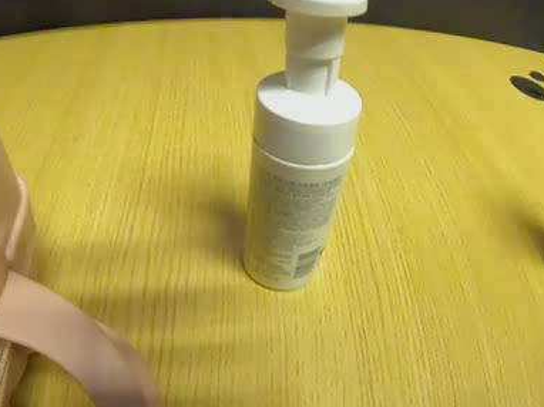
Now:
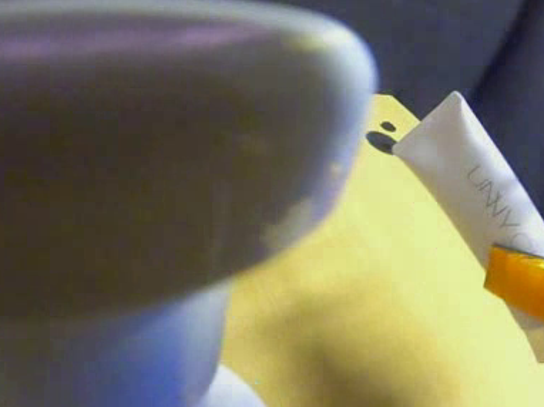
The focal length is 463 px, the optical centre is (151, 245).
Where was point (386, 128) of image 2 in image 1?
[536, 77]
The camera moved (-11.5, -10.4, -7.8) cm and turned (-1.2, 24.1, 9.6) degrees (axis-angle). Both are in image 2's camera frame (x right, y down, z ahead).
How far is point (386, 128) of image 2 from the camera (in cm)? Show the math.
Same point in image 1: (536, 77)
Lens distortion: too large to triangulate
Depth by eye ≈ 64.1 cm
